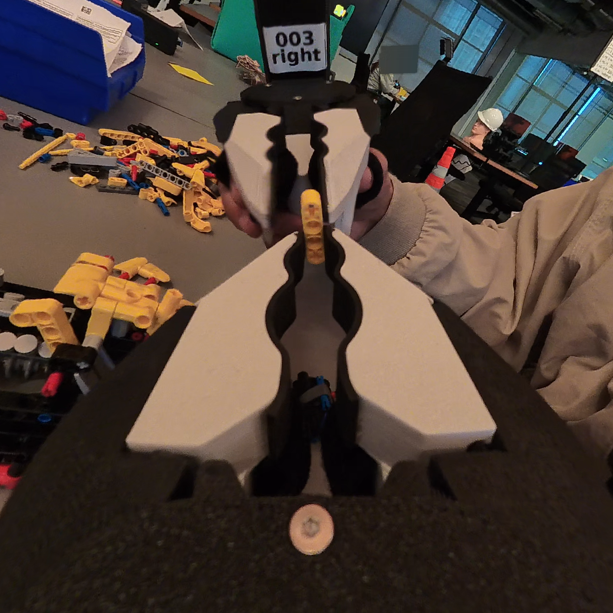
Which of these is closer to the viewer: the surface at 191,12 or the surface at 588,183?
The surface at 588,183.
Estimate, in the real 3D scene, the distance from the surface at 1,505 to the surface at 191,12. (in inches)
112.7 in.
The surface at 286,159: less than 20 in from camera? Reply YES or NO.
YES.
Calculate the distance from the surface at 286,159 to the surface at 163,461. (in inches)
6.8 in.
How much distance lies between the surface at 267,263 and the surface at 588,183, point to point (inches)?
16.4 in.
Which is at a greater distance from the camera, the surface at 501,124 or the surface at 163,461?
The surface at 501,124.
